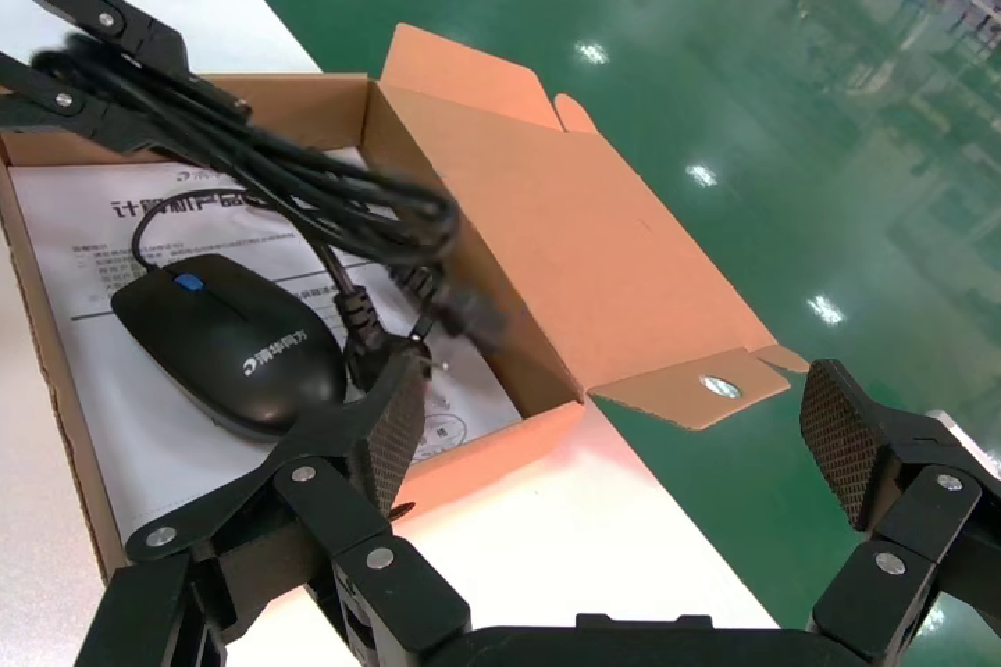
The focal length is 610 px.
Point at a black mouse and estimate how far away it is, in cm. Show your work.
Location: (239, 341)
Opposite edges: (183, 389), (287, 292)
Size in pixels = √((287 - 183)² + (389 - 292)²) = 142 px
True size ≈ 5.7 cm
Depth = focal length × true size / size in pixels = 610 × 5.7 / 142 = 24.5 cm
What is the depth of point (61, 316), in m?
0.260
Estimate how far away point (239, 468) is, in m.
0.251
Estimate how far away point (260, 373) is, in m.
0.243
